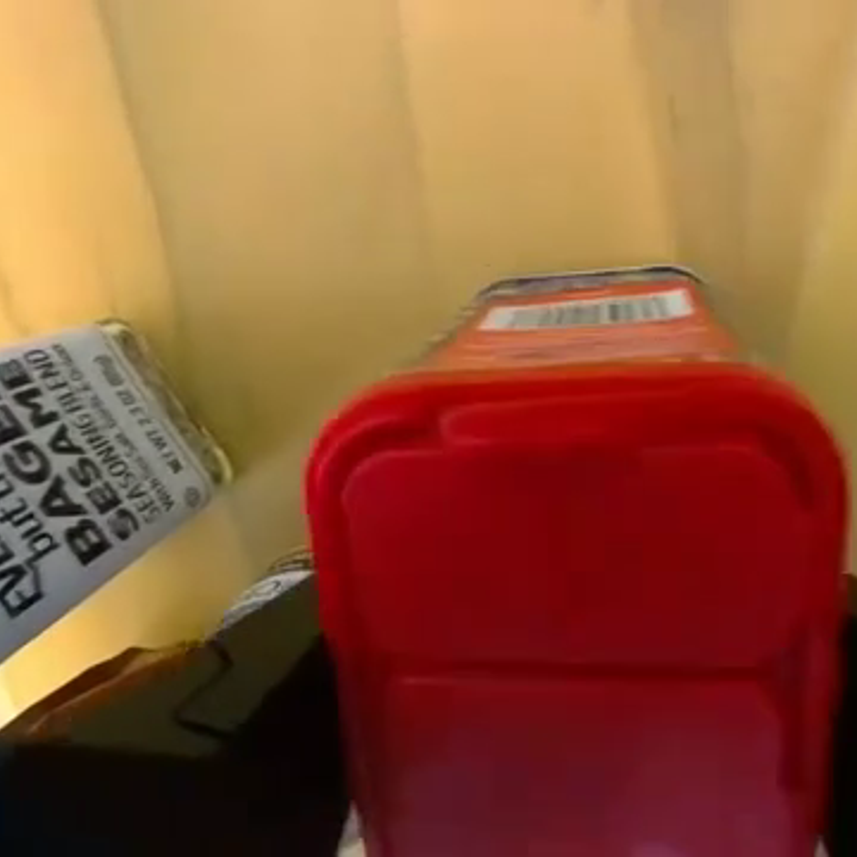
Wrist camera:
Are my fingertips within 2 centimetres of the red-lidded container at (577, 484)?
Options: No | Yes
No
